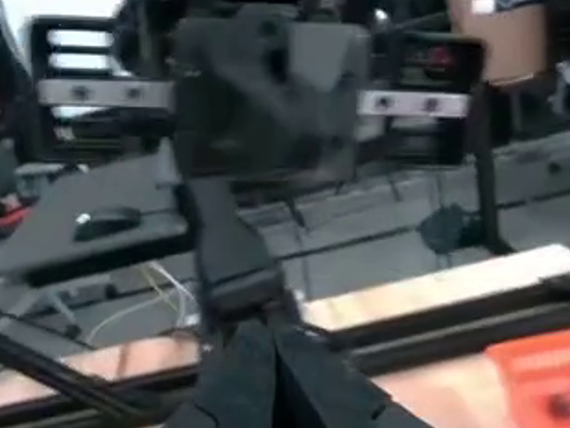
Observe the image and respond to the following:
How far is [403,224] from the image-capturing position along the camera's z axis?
3.137 meters

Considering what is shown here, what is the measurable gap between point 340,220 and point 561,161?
1253 mm

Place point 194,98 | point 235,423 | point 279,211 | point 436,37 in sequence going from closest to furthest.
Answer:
point 235,423 → point 194,98 → point 436,37 → point 279,211

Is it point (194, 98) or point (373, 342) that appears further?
point (373, 342)

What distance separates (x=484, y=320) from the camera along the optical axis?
656 mm

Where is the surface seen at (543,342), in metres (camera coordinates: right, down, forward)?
(0.216, 0.109, 0.524)

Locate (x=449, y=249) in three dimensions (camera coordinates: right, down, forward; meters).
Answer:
(0.720, 0.164, 2.742)

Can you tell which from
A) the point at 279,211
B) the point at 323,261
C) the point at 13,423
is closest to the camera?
the point at 13,423

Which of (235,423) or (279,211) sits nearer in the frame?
(235,423)

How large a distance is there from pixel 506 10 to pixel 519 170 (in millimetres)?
1517

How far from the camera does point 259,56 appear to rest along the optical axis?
0.228 m

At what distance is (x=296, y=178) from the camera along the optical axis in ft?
0.635

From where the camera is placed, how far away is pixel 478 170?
8.791 feet

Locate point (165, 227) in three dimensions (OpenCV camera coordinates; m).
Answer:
(-0.203, 0.024, 0.991)

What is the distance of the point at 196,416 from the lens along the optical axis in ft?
0.221

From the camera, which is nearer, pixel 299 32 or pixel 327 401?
pixel 327 401

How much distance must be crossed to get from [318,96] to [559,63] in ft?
7.236

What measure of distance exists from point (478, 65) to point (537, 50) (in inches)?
84.18

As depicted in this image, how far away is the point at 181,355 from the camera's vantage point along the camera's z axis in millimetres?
712

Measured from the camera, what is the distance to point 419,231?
9.824 ft

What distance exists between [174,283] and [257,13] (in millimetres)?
2649

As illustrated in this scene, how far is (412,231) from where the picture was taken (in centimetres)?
305.2

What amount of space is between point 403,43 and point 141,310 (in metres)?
2.660
